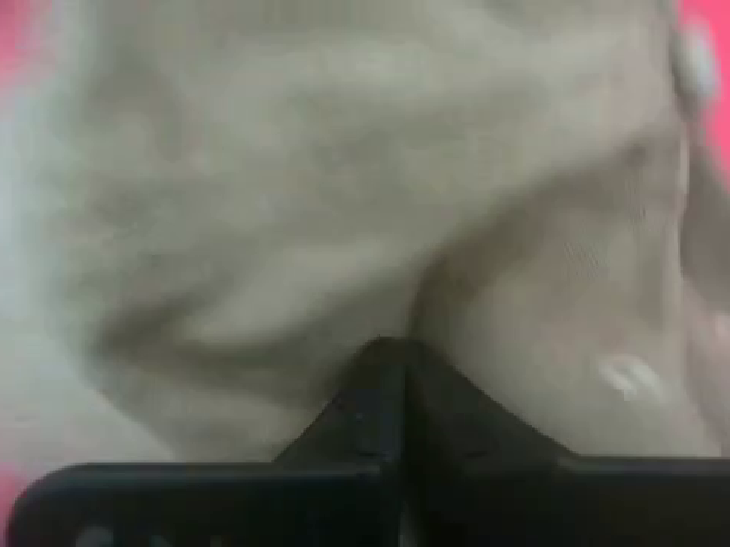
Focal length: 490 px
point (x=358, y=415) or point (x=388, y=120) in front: Point (x=358, y=415).
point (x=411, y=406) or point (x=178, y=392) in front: Point (x=411, y=406).
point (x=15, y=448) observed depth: 11.6 cm.
